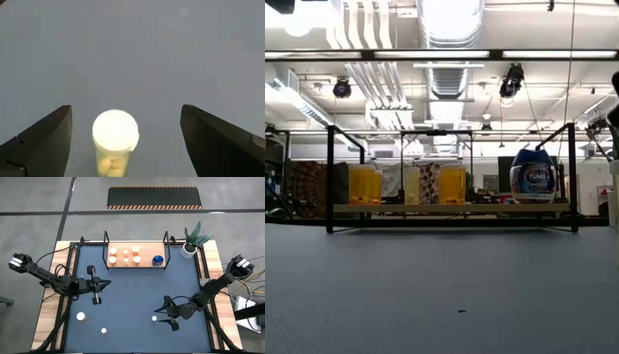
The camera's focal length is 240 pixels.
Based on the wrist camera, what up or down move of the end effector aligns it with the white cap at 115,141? 1 in down
